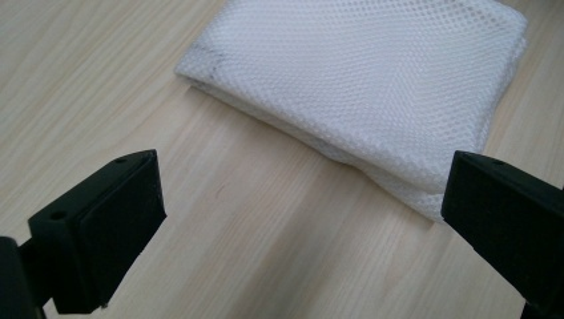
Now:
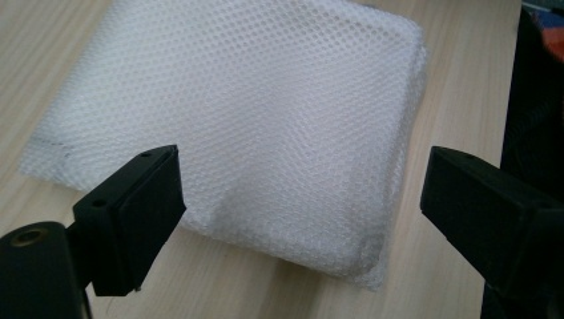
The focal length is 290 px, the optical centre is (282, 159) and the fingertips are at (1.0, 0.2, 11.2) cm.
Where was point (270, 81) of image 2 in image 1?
[386, 41]
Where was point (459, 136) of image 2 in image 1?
[538, 125]
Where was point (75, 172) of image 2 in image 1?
[223, 75]
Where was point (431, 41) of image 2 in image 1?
[528, 37]
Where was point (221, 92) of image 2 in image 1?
[343, 41]
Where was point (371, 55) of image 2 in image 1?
[476, 36]
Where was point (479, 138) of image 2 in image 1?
[556, 131]
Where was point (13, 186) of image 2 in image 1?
[155, 88]
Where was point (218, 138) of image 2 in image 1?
[338, 75]
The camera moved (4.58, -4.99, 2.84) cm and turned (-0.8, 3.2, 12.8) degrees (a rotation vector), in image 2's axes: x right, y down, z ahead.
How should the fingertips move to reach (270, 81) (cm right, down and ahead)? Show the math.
Match in image 1: (386, 41)
Lens distortion: small
Without the rotation = (386, 41) rotated by (0.8, -3.2, -12.8) degrees = (340, 20)
Shift in x = 340 - 270 = 70 px
Pixels from centre = 340 - 282 = 58 px
Depth = (focal length * move right - pixels from centre * move ahead) / shift = (290 * 4.58 - 58 * 2.84) / 70 = (1328.2 - 164.72) / 70 = 1163.48 / 70 = 16.6 cm
Right of the camera = (x - centre x) * depth / focal length = (270 - 282) * 16.6 / 290 = -0.7 cm
Down from the camera = (y - centre y) * depth / focal length = (81 - 159) * 16.6 / 290 = -4.5 cm
Offset = (right, down, depth) - fingertips = (-0.7, -4.5, 16.6) - (1.0, 0.2, 11.2) = (-1.7, -4.7, 5.4) cm
Between the fingers? no
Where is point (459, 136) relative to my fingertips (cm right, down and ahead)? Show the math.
Match in image 1: (538, 125)
Lens distortion: small
Without the rotation = (538, 125) rotated by (0.8, -3.2, -12.8) degrees = (498, 71)
Shift in y = 71 - 136 = -65 px
Pixels from centre = 71 - 159 = -88 px
Depth = (focal length * move down - pixels from centre * move ahead) / shift = (290 * (-4.99) - (-88) * 2.84) / (-65) = (-1447.1 - (-249.92)) / (-65) = -1197.18 / (-65) = 18.4 cm
Right of the camera = (x - centre x) * depth / focal length = (459 - 282) * 18.4 / 290 = 11.2 cm
Down from the camera = (y - centre y) * depth / focal length = (136 - 159) * 18.4 / 290 = -1.5 cm
Offset = (right, down, depth) - fingertips = (11.2, -1.5, 18.4) - (1.0, 0.2, 11.2) = (10.2, -1.7, 7.2) cm
Between the fingers? no
